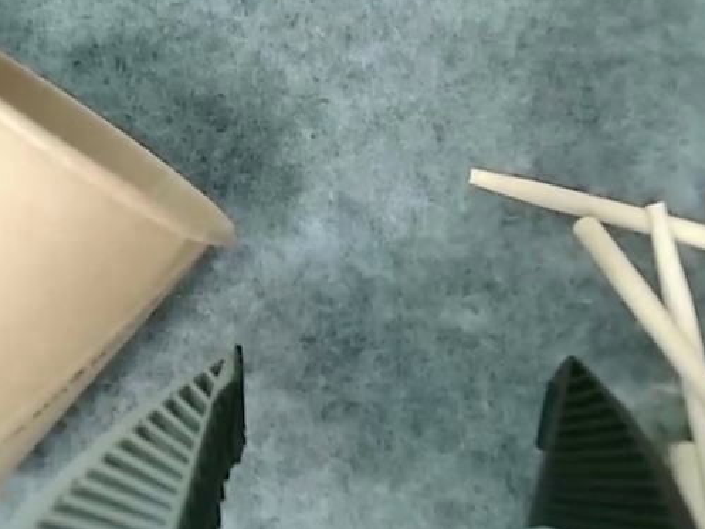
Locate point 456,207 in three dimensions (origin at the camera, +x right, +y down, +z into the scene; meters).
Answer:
(0.025, -0.014, 0.160)

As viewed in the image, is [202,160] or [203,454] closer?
[203,454]

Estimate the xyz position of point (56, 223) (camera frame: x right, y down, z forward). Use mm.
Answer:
(-41, -6, 87)

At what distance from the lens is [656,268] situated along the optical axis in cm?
15.4

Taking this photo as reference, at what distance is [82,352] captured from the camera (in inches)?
4.06

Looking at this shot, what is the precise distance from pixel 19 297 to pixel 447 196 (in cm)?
10.2

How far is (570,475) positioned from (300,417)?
0.072m

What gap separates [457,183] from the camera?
6.34 inches

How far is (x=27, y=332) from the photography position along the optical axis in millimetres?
94

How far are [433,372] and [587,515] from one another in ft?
0.223

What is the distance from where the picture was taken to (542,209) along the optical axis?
160 mm

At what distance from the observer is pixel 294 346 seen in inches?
6.09

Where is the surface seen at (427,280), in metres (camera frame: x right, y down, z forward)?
(0.018, 0.004, 0.157)

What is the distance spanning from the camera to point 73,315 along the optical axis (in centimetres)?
9.7

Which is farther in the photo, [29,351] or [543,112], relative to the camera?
[543,112]

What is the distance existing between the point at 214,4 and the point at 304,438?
11.5 centimetres

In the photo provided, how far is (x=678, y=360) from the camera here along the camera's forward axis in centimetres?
14.4

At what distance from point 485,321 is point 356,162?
1.97 inches

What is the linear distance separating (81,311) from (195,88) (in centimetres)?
8.8

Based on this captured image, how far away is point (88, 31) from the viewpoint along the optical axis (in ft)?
0.556
